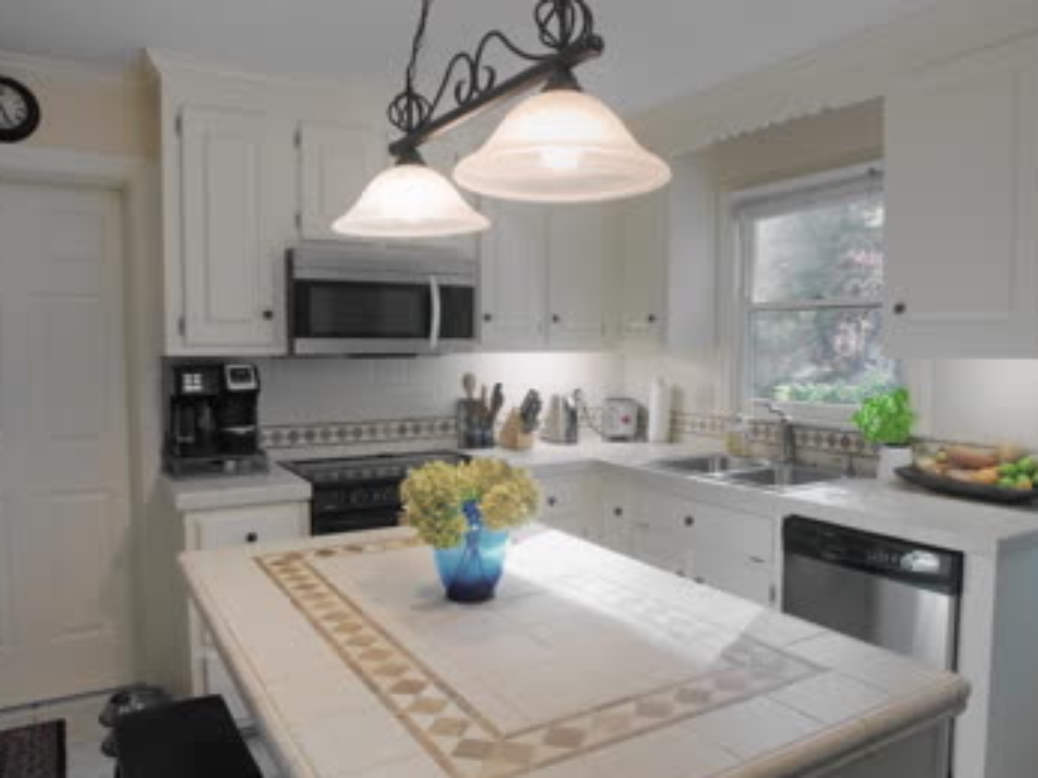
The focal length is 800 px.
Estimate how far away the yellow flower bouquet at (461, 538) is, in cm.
163.1
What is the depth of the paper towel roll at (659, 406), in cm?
408.6
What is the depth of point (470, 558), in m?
1.66
